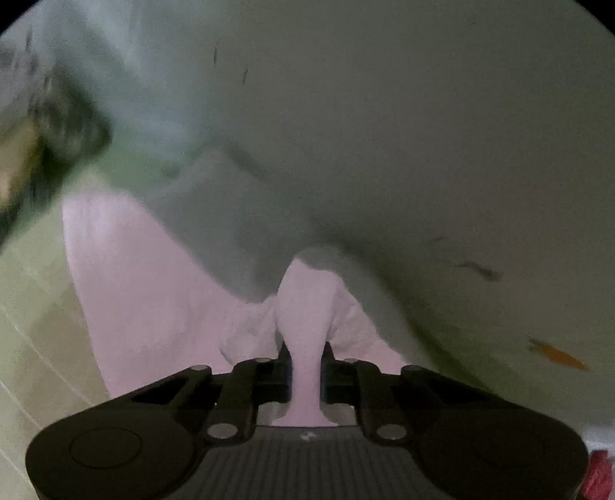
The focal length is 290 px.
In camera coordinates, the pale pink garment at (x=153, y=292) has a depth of 8.9 inches.
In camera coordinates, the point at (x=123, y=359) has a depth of 7.2 inches.
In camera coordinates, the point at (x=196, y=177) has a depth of 10.6 inches.
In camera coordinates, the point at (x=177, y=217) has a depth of 10.7 inches.
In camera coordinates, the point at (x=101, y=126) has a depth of 10.6 inches.
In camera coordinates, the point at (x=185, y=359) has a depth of 8.1 inches.
